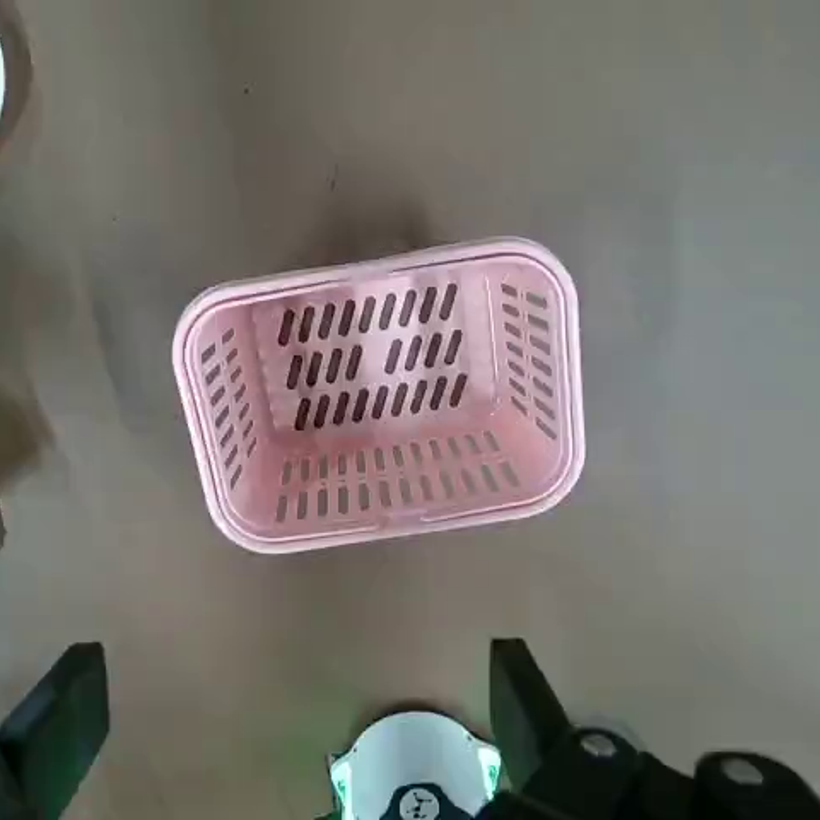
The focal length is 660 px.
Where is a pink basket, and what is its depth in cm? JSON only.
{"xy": [390, 397], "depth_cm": 61.3}
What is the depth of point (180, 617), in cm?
68.8
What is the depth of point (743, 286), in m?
0.579
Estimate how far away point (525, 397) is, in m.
0.551
